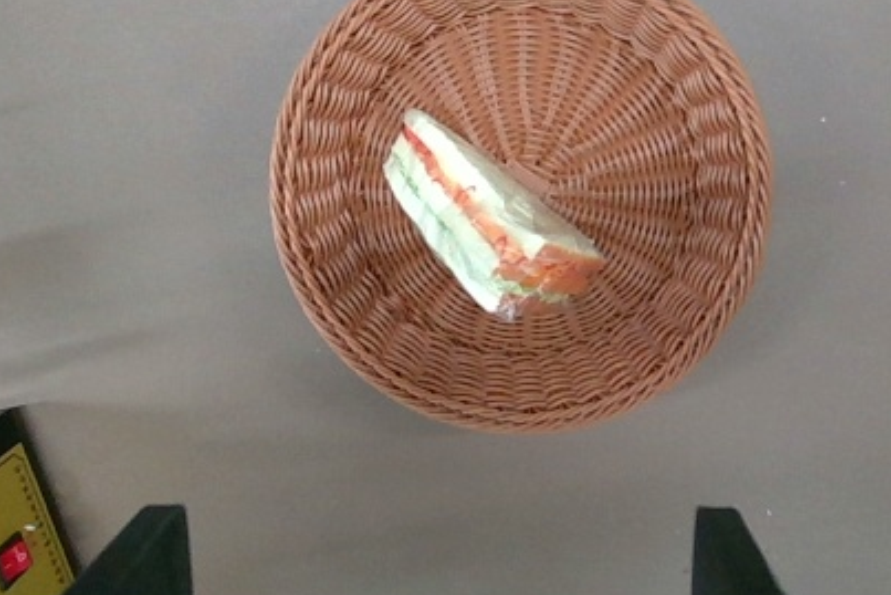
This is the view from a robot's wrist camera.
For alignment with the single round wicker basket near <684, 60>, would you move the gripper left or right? right
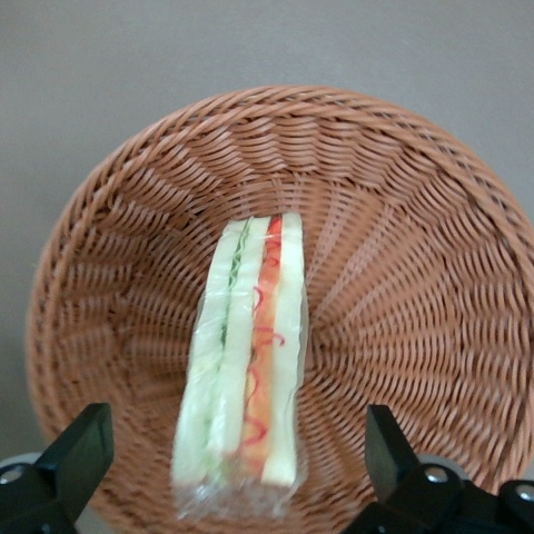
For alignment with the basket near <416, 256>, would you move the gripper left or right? right
